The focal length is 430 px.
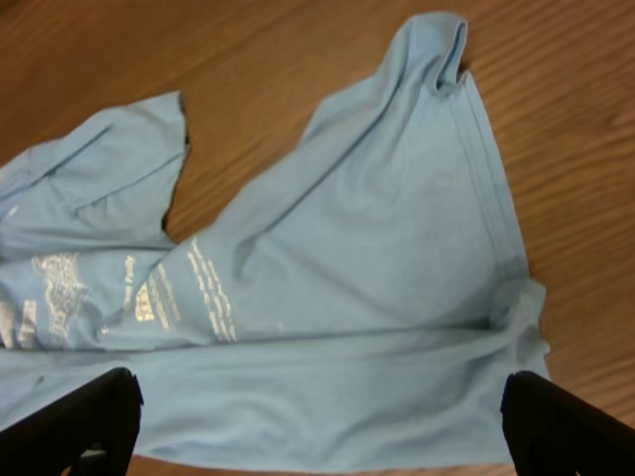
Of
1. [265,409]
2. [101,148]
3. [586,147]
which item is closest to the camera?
[586,147]

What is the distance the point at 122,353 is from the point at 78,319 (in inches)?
2.34

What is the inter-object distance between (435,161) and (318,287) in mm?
143

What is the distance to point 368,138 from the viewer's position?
0.355 m

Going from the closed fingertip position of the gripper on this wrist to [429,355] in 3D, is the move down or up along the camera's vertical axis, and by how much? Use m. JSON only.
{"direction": "down", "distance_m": 0.061}

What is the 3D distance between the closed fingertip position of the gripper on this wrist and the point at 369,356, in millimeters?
278

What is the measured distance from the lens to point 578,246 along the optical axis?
320mm

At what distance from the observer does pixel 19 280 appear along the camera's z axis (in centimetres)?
44.9

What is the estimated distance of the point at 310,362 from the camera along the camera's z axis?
375 millimetres

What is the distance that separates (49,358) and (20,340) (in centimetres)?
4.1

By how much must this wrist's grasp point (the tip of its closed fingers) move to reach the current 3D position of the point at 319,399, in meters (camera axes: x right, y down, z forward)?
(0.001, 0.107, 0.279)

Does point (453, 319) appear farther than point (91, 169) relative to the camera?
No

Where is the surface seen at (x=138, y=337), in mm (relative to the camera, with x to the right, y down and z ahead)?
(-174, 97, 417)

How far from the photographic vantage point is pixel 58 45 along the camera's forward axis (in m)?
0.426

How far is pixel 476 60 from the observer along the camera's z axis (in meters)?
0.332

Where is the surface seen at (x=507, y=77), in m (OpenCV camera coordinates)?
(0.146, -0.124, 0.327)

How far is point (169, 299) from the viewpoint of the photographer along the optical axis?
40.8 centimetres

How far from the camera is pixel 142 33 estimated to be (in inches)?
15.87

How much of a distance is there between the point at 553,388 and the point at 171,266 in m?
0.372

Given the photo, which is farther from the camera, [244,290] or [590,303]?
[244,290]

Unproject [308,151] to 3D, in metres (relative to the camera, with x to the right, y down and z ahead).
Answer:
(-0.007, -0.074, 0.367)

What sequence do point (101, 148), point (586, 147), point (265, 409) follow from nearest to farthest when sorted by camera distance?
point (586, 147), point (265, 409), point (101, 148)

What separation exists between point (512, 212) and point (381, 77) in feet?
0.493

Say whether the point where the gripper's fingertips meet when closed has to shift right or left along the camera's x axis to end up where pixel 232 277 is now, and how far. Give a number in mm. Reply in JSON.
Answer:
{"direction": "left", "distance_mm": 78}

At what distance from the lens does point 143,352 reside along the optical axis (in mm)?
416

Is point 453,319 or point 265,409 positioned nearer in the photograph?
point 453,319

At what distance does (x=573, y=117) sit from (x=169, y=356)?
40.0 cm
